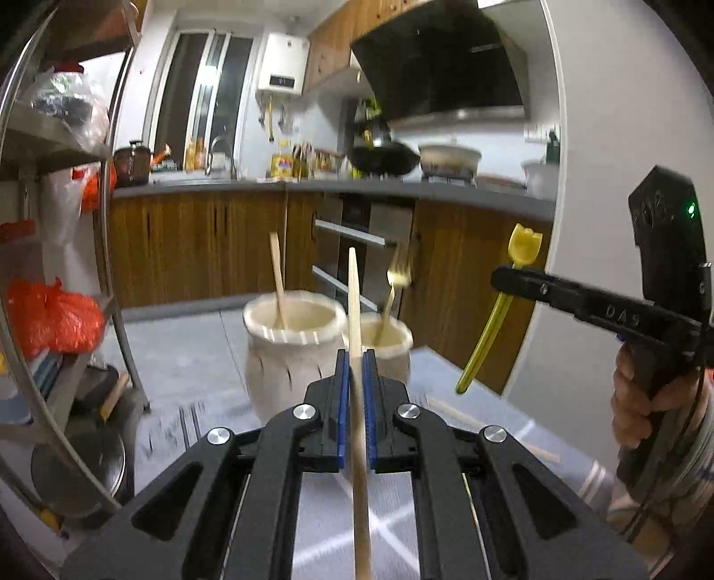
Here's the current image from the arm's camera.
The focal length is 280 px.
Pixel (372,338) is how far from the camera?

30.6cm

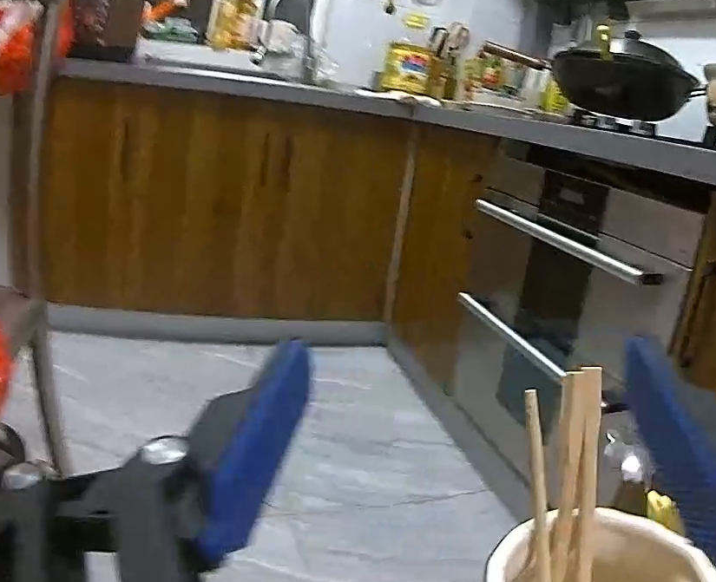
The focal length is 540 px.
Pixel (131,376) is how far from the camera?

137.7cm

